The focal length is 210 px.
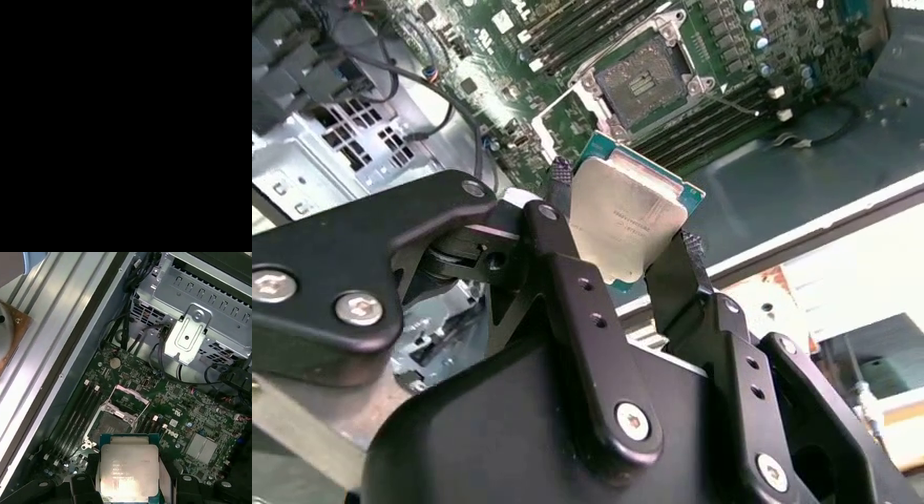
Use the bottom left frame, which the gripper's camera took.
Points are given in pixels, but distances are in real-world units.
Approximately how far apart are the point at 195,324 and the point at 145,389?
0.14 meters

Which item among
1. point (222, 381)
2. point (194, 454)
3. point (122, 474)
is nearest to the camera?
point (122, 474)

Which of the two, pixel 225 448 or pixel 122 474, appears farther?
pixel 225 448

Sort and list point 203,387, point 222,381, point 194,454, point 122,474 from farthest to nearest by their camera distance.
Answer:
point 203,387
point 194,454
point 222,381
point 122,474

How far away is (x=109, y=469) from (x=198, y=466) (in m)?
0.28

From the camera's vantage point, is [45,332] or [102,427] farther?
[45,332]

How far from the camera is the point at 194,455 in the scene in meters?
0.37

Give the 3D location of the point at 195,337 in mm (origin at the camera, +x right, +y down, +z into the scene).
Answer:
(101, -59, 308)

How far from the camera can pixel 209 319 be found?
0.31m

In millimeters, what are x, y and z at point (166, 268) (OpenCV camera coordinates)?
(48, -131, 250)

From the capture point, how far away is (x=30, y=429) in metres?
0.22

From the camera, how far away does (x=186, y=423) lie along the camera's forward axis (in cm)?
38.2

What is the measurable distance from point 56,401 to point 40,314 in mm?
204

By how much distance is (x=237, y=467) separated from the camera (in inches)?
13.79

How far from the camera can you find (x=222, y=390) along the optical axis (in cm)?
38.6

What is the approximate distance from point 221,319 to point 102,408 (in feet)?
0.79

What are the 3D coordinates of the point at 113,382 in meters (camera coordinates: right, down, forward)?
(-0.024, 0.007, 0.380)

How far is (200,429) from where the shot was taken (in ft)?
1.26

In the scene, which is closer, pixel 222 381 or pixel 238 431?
pixel 222 381

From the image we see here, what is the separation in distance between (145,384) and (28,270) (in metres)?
0.25

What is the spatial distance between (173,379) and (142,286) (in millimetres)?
165

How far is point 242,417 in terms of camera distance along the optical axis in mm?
386

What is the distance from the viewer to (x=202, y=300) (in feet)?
1.02
